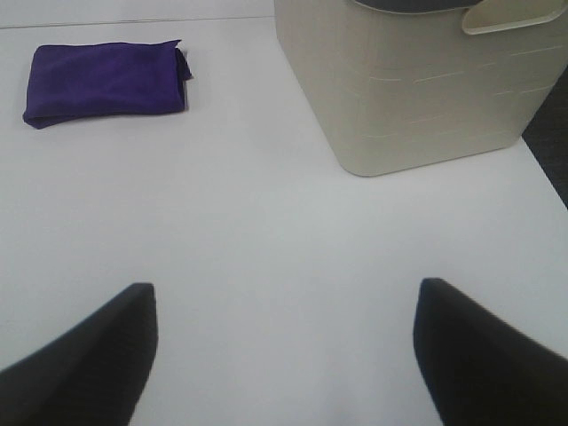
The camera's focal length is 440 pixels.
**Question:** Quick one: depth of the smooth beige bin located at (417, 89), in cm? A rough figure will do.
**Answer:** 37 centimeters

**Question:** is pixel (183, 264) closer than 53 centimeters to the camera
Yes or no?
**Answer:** yes

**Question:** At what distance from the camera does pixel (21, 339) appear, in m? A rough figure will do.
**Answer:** 0.35 meters

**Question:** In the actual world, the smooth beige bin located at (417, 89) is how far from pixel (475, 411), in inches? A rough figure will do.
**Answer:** 13 inches

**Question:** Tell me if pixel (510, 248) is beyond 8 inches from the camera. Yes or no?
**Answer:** yes

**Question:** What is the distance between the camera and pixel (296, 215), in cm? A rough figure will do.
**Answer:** 43 centimeters

